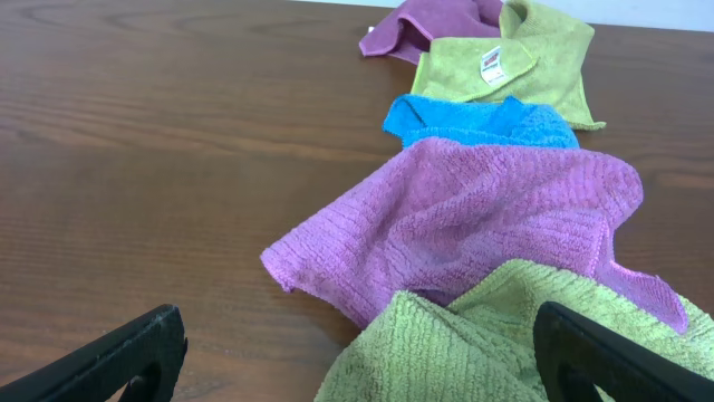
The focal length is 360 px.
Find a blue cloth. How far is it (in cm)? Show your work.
Pixel: (480, 116)
Endpoints: (384, 121), (565, 120)
Apparent size = √((565 - 384)² + (121 - 120)²) = 181 px
Physical size ≈ 15.7 cm
Distance from the camera = focal length × physical size / apparent size = 360 × 15.7 / 181 = 31.2 cm
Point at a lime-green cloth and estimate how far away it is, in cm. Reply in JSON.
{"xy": [502, 336], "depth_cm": 17.2}
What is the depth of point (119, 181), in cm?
28.7
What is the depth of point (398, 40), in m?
0.432
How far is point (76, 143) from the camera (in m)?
0.314
